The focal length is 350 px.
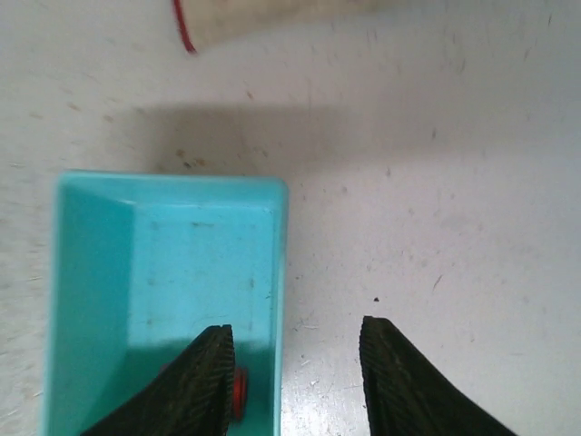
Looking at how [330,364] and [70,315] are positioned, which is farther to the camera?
[330,364]

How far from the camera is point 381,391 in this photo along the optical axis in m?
0.07

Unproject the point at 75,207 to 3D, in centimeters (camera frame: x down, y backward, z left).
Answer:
(-0.4, -17.1, 10.4)

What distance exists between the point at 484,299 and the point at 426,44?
0.573 feet

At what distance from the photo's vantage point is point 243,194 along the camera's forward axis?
202mm

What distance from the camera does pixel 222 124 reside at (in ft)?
0.76

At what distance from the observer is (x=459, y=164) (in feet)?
0.77

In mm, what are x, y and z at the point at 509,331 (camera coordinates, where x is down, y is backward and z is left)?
(75, -227, -145)

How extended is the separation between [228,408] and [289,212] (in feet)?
0.50

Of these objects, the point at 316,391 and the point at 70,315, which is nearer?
the point at 70,315

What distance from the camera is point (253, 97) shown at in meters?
0.23

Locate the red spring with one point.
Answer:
(239,392)

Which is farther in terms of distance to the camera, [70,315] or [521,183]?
[521,183]

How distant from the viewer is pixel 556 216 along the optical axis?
23.2 cm

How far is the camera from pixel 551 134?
0.775 ft

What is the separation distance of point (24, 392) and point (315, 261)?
20.0 centimetres

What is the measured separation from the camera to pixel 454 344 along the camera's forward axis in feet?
0.74

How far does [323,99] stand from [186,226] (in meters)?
0.12
